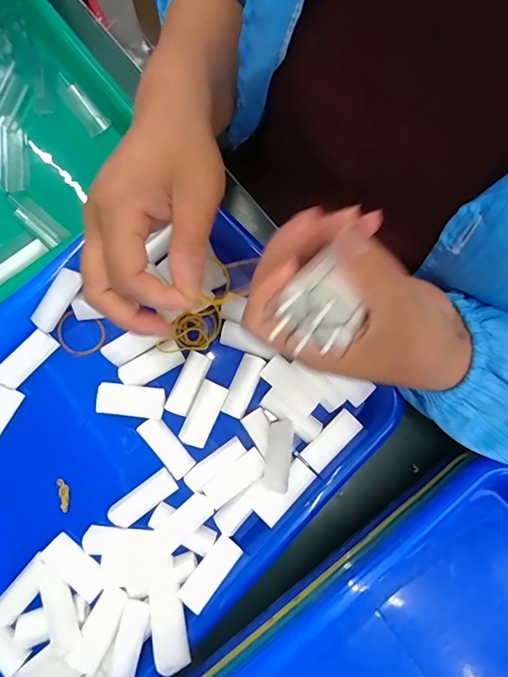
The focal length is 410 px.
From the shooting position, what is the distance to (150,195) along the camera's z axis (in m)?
0.200

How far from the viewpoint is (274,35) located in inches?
8.56

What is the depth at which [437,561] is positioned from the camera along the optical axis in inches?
9.75

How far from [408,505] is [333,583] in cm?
6.4

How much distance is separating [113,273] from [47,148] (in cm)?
22.1

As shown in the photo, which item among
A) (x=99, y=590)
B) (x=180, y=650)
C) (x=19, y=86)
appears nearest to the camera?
(x=180, y=650)

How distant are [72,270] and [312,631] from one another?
26.7 cm

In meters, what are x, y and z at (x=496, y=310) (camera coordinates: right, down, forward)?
(0.139, -0.016, 0.236)

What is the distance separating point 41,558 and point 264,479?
15.7 cm

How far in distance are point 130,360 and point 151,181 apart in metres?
0.142

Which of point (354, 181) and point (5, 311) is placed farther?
point (5, 311)

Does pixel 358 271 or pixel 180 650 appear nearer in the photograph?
pixel 358 271

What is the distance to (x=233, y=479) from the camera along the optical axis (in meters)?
0.280

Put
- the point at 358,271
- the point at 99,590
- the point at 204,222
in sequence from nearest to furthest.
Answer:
the point at 358,271, the point at 204,222, the point at 99,590

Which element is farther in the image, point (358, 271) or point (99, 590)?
point (99, 590)

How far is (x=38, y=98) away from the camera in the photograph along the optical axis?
35.4cm

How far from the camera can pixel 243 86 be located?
274 mm

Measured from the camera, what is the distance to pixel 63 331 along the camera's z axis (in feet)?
1.000

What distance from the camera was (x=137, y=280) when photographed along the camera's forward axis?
0.669 feet

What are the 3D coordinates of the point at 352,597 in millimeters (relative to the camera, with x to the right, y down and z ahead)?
(53, 139, 222)

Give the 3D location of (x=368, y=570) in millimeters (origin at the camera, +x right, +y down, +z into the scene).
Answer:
(63, 128, 228)

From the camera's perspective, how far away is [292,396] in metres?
0.293

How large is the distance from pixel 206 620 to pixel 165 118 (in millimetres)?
291
